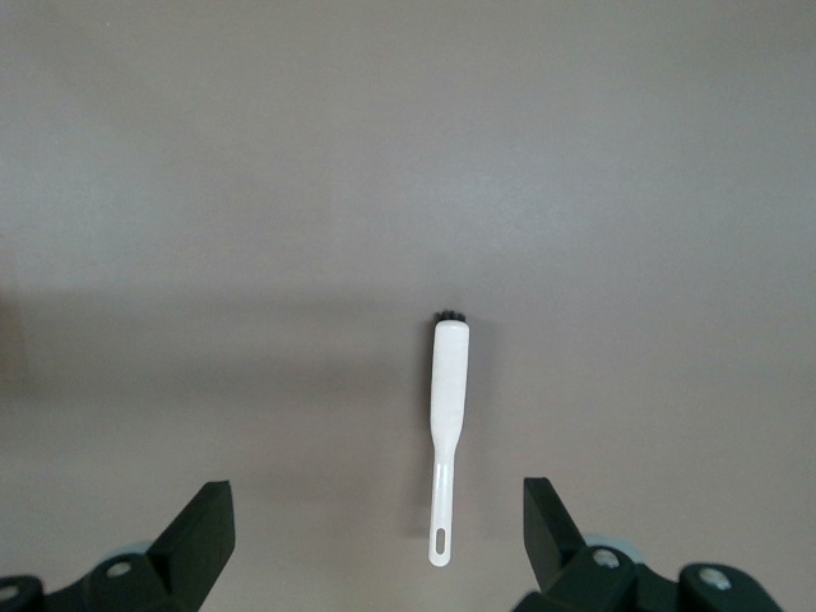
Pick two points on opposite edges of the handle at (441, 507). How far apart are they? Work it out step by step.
Real size ≈ 11.3 cm
Edges: (439, 565), (443, 461)
Size in the image = √((443 − 439)² + (565 − 461)²) = 104 px
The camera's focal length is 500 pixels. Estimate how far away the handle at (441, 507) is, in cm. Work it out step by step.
Distance from the camera = focal length × real size / size in the image = 500 × 11.3 / 104 = 54.3 cm
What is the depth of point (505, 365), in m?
0.601
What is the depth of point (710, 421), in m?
0.607
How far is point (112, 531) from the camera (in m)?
0.630
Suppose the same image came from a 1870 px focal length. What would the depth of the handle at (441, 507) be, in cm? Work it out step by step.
Distance from the camera = focal length × real size / size in the image = 1870 × 11.3 / 104 = 203.2 cm
